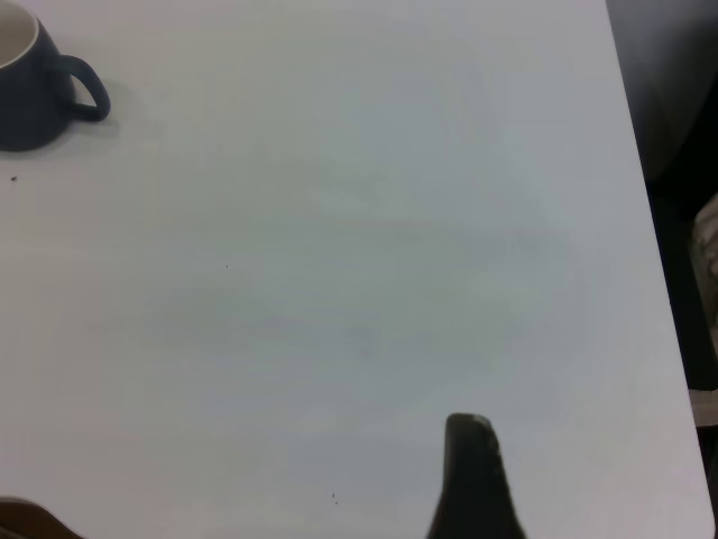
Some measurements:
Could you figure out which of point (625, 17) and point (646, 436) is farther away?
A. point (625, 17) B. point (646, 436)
A
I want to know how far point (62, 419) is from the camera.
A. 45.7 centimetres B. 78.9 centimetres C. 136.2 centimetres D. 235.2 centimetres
A
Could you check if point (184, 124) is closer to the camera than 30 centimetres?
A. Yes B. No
B
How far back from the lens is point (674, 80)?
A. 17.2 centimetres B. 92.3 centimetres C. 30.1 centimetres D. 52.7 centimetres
B
